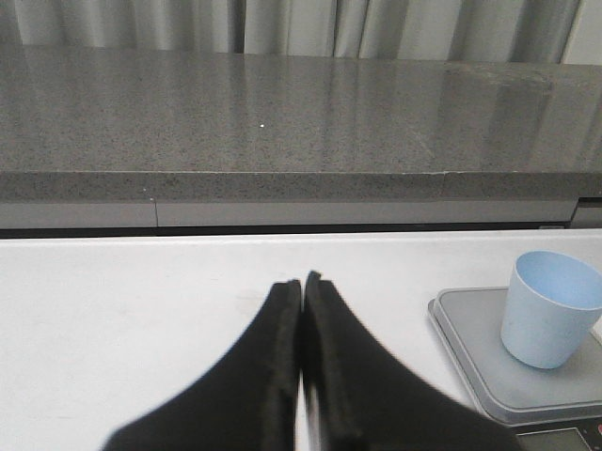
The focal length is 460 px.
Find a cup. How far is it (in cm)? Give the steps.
Location: (555, 290)
Edge pixels: (540, 368), (564, 255)
Apparent size = sqrt((564 - 540)^2 + (368 - 255)^2) = 116 px
Physical size: about 10.0 cm
Distance from the camera = focal length * physical size / apparent size = 460 * 10.0 / 116 = 39.7 cm
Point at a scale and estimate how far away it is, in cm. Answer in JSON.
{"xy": [550, 406], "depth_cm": 37.5}
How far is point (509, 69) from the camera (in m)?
1.125
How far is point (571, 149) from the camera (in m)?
0.694
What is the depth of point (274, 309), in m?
0.103
